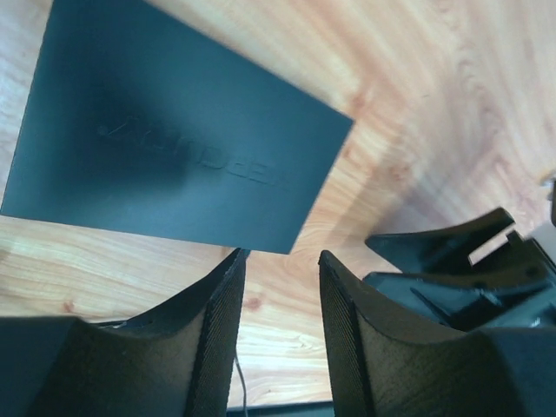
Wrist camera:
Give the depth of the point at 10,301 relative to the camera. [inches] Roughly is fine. 7 inches.
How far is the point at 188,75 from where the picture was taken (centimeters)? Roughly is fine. 15 centimeters.
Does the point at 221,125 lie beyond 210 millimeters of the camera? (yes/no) No.
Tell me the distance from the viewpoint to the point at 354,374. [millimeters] 76 millimeters.
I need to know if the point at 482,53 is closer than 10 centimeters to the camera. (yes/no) No.
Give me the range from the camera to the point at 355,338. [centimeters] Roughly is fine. 8 centimeters.
